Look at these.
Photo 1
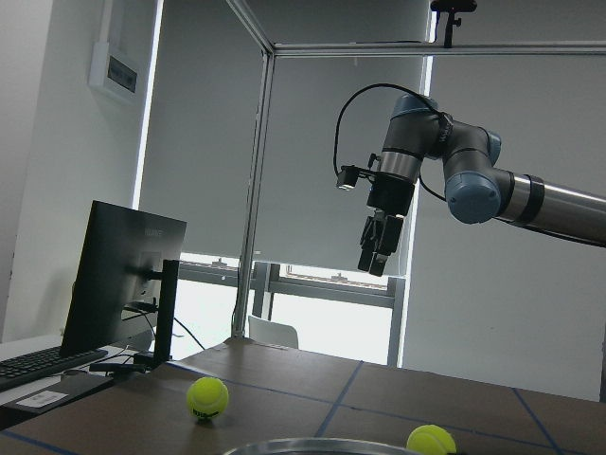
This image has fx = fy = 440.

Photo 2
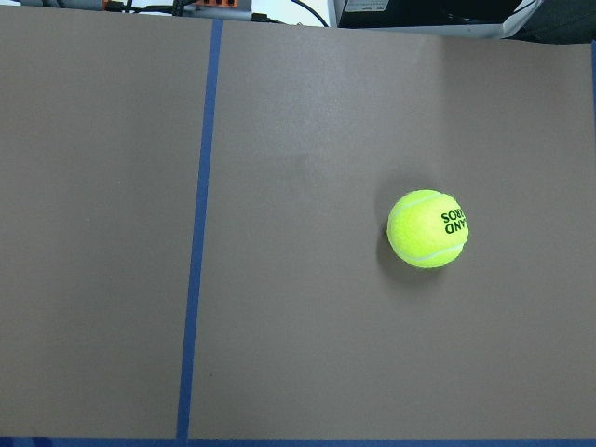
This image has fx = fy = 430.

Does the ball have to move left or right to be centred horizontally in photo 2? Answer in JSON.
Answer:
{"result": "left"}
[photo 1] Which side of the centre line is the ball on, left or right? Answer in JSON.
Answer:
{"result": "left"}
